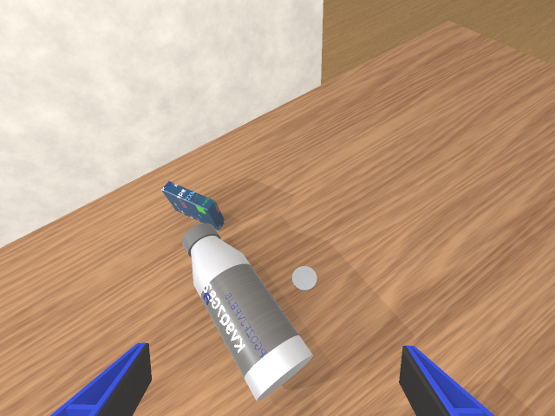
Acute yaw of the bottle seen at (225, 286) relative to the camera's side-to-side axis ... 55°
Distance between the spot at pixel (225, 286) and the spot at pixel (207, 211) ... 3 in
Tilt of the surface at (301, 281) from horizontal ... 0°
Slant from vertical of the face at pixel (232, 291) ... 89°
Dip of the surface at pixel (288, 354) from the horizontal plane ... 25°
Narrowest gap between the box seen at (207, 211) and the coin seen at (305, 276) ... 3 in
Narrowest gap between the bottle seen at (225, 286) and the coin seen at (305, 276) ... 1 in
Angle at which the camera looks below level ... 56°
